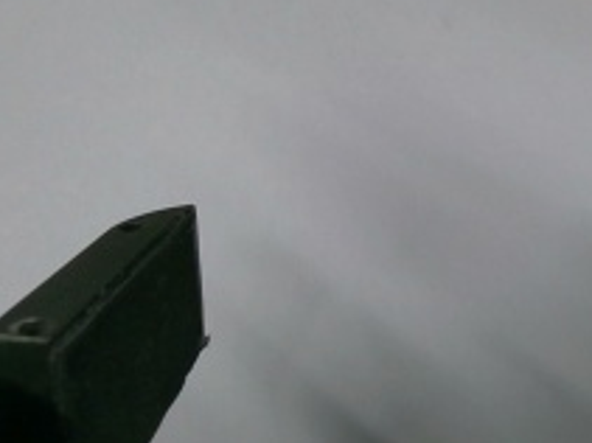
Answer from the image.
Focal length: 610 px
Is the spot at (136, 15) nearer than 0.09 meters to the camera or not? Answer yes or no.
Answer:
no
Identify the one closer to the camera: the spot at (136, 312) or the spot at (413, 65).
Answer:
spot at (136, 312)
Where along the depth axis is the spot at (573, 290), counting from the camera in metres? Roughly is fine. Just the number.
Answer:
0.14
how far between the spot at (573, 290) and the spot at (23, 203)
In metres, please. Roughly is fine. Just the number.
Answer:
0.15
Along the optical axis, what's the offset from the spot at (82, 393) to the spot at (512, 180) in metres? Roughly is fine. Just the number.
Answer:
0.08
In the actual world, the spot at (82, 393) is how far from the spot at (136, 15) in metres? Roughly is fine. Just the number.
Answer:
0.17
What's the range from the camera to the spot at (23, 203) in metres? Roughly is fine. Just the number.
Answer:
0.18
